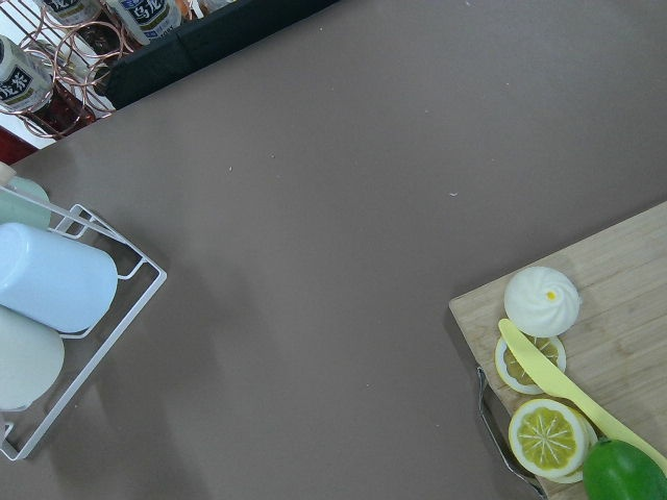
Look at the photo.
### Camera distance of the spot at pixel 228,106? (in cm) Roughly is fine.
54 centimetres.

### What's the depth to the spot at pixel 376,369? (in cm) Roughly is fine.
45 centimetres.

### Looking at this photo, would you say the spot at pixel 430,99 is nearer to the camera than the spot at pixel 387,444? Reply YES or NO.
NO.

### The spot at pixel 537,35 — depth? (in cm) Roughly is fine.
51 centimetres.

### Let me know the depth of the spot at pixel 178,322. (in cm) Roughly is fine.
48 centimetres.

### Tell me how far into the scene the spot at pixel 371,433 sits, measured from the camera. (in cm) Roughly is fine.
43 centimetres.

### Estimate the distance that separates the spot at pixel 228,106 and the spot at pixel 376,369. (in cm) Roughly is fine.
32 centimetres.

